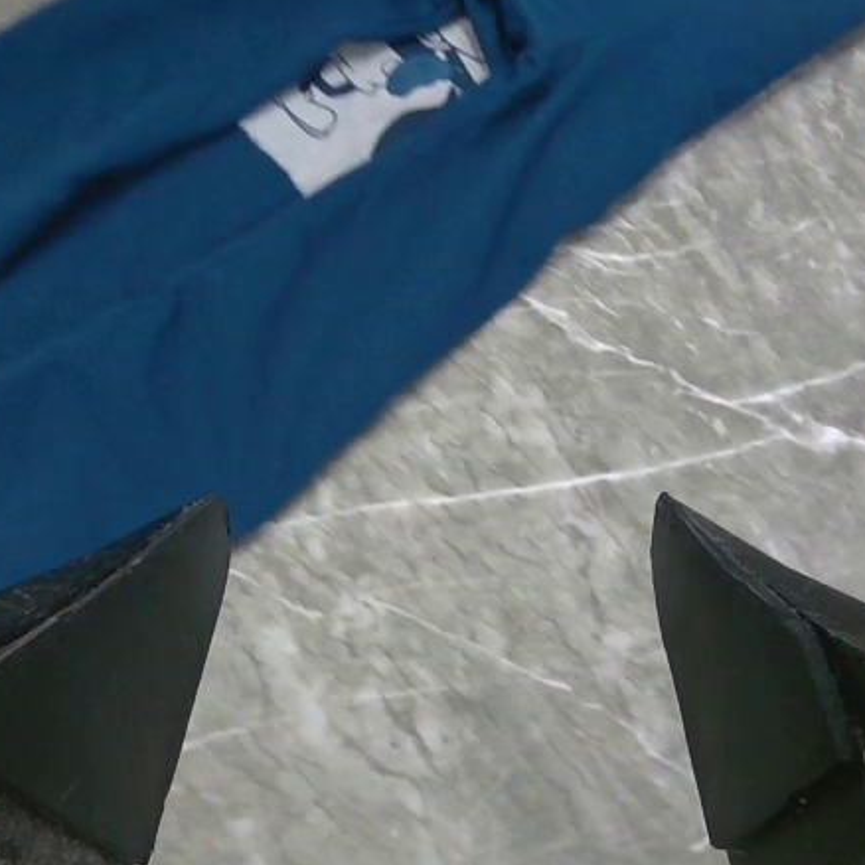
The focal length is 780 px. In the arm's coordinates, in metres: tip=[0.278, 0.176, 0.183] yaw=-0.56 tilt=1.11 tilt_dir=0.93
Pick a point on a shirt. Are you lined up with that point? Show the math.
Shirt: at (111, 287)
Going straight down, the gripper lands at: (387, 562)
Offset right in the image ~ -0.116 m
Offset up in the image ~ 0.108 m
Image right, in the arm's axes = (cos(yaw), sin(yaw)) = (cos(-0.56), sin(-0.56)) = (0.847, -0.531)
Image up, in the arm's axes = (-sin(yaw), cos(yaw)) = (0.531, 0.847)
Move = offset right * image right + offset up * image up = -0.116 * (0.847, -0.531) + 0.108 * (0.531, 0.847) = (-0.041, 0.153) m
New position = tip + move = (0.278, 0.176) + (-0.041, 0.153) = (0.237, 0.329) m
Distance to move = sqrt((-0.041)**2 + 0.153**2) = 0.158 m
Lined up (within 0.02 m)? 0.158 >= 0.02, so no
